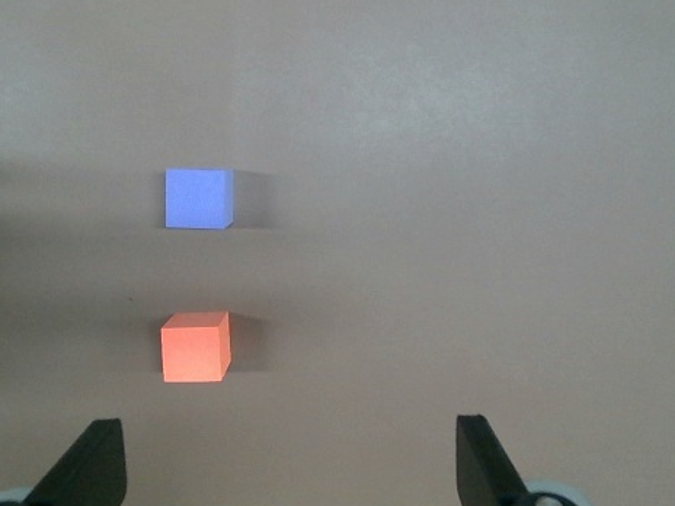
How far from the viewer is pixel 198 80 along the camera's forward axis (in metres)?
0.61

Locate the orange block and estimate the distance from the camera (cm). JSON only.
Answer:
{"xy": [197, 346], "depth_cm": 60.1}

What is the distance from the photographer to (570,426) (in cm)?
68.6

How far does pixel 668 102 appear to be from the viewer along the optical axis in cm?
61.6

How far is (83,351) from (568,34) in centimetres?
65.8

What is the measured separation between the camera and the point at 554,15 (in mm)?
597

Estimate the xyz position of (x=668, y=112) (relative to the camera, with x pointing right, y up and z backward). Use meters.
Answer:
(0.367, 0.156, -0.618)

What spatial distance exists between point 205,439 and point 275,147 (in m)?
0.36

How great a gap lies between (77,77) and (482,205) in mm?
473

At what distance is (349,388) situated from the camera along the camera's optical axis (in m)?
0.68

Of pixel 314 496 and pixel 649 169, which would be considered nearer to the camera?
pixel 649 169

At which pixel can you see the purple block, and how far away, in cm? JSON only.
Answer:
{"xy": [200, 197], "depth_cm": 56.9}

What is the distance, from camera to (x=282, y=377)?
0.67 meters

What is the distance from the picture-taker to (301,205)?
63.5 cm

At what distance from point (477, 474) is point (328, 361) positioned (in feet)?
1.79

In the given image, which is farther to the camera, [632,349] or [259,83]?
[632,349]

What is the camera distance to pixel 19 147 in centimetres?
62.0

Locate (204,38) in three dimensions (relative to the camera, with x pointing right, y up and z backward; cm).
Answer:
(-14.5, 23.5, -59.9)

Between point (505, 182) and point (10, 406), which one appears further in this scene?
point (10, 406)
